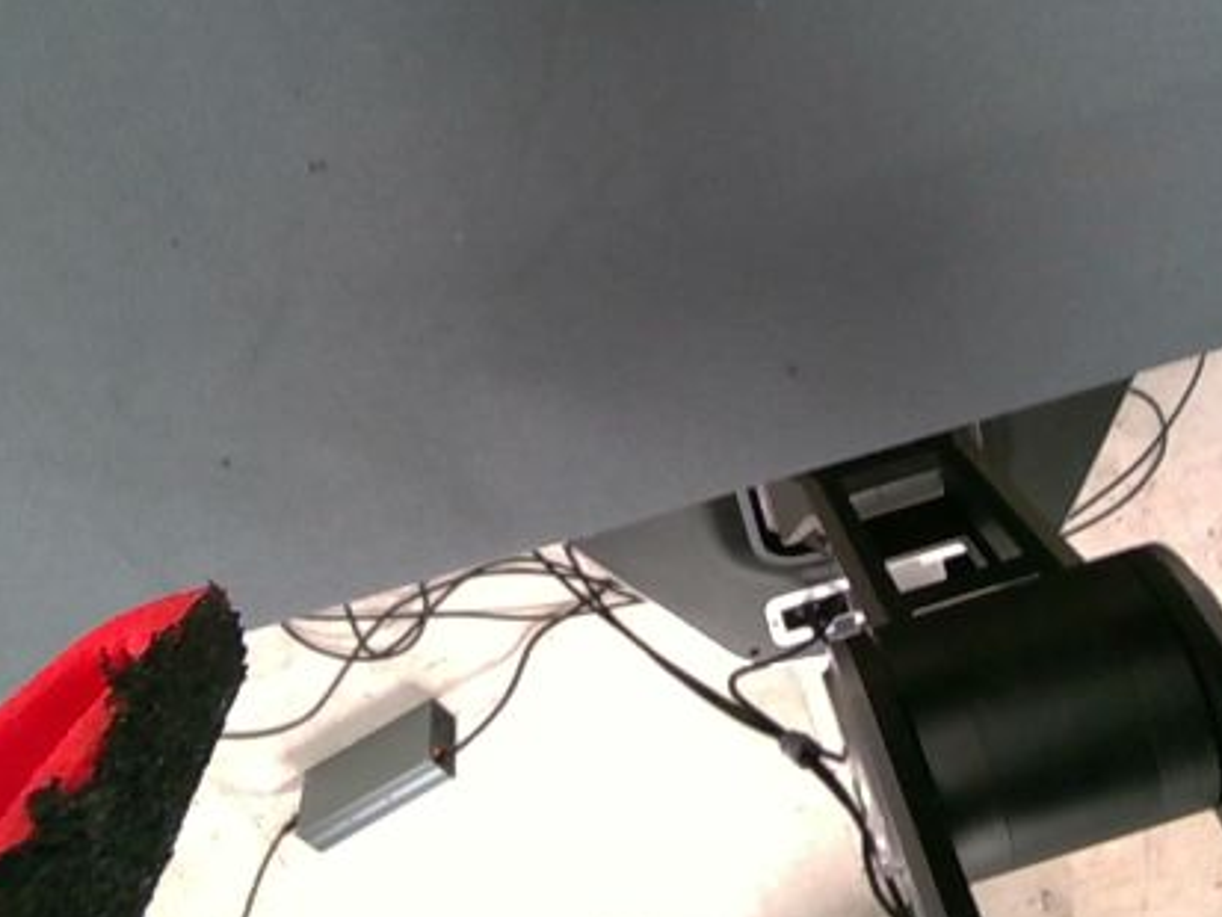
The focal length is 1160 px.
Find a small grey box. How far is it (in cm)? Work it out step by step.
Pixel: (377, 773)
Edges: (297, 820), (453, 730)
Apparent span = sqrt((453 - 297)^2 + (820 - 730)^2) = 180 px
Real span: about 23.1 cm
Depth = focal length * real span / apparent span = 1160 * 23.1 / 180 = 148.9 cm
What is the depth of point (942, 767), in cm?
49.2
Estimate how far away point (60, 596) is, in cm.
22.1
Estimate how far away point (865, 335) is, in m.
0.222
